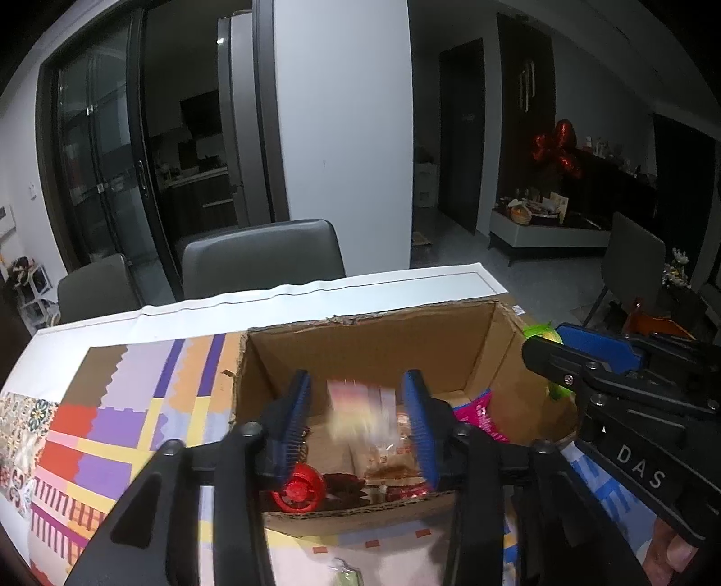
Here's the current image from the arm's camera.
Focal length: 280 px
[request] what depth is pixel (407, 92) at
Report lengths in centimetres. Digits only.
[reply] 94.6
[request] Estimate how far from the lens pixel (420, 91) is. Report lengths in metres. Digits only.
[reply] 2.587
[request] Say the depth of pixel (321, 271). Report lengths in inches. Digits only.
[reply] 23.3
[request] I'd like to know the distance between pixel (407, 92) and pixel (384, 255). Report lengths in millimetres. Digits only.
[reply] 842
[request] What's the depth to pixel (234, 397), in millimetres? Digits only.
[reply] 162
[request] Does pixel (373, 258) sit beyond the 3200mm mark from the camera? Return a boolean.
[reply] False
